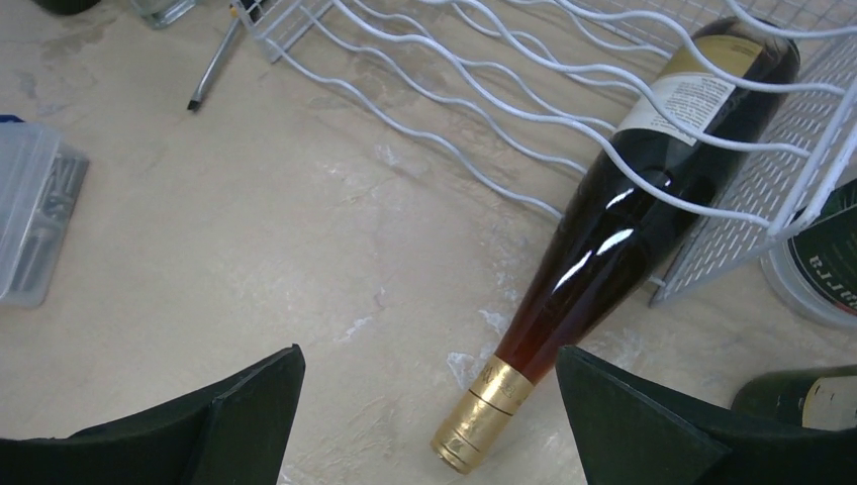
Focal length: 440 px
Ignoring sideways offset, the wine rack at [766, 209] is ahead of the fingertips along the approach axis by 73 millimetres.
Measured sideways from the fingers, the position of the wine bottle at [620, 232] is 107 millimetres right.
Taken left-right from the claw, the wine rack at [766, 209] is located 155 millimetres right.
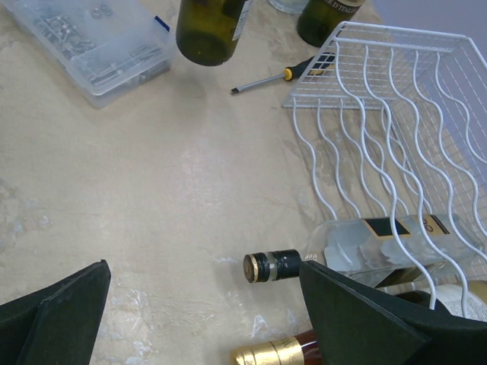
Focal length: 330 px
Ignoring sideways offset, the black cap at [274, 265] is ahead of the fingertips along the approach axis by 101 millimetres.
Measured sideways from the fingers, the position of the black cap at [274, 265] is 66 millimetres right.
Taken left-right from the claw, the olive-green bottle at [211, 20] is located 8 millimetres right.
